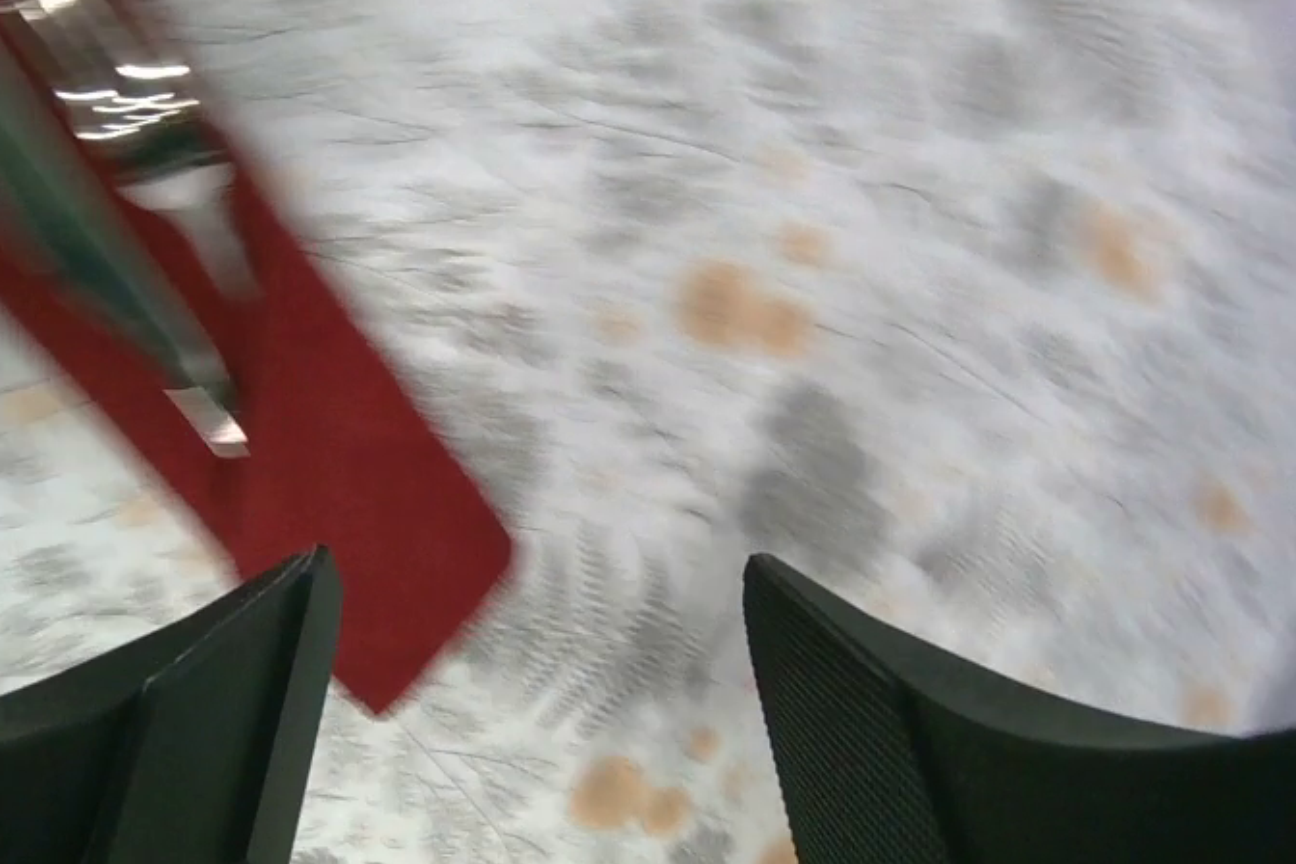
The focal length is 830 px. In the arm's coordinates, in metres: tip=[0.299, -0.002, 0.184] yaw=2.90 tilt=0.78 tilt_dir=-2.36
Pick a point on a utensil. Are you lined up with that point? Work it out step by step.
Utensil: at (29, 182)
Where the gripper would land if lowered straight down: (334, 421)
Gap right in the picture ≈ -0.081 m
Gap up in the picture ≈ 0.075 m
Picture right, in the arm's axes = (cos(yaw), sin(yaw)) = (cos(2.90), sin(2.90)) = (-0.971, 0.239)
Picture up, in the arm's axes = (-sin(yaw), cos(yaw)) = (-0.239, -0.971)
Move = gap right × picture right + gap up × picture up = -0.081 × (-0.971, 0.239) + 0.075 × (-0.239, -0.971) = (0.061, -0.092) m
New position = tip + move = (0.299, -0.002) + (0.061, -0.092) = (0.360, -0.094) m
Length of the move = √(0.061² + (-0.092)²) = 0.110 m
Lined up (within 0.02 m)? 0.110 ≥ 0.02, so no
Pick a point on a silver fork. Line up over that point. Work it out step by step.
Silver fork: at (126, 89)
Where the gripper would land if lowered straight down: (334, 421)
Gap right in the picture ≈ -0.054 m
Gap up in the picture ≈ 0.103 m
Picture right, in the arm's axes = (cos(yaw), sin(yaw)) = (cos(2.90), sin(2.90)) = (-0.971, 0.239)
Picture up, in the arm's axes = (-sin(yaw), cos(yaw)) = (-0.239, -0.971)
Move = gap right × picture right + gap up × picture up = -0.054 × (-0.971, 0.239) + 0.103 × (-0.239, -0.971) = (0.028, -0.113) m
New position = tip + move = (0.299, -0.002) + (0.028, -0.113) = (0.327, -0.115) m
Length of the move = √(0.028² + (-0.113)²) = 0.116 m
Lined up before moving (within 0.02 m)? 0.116 ≥ 0.02, so no
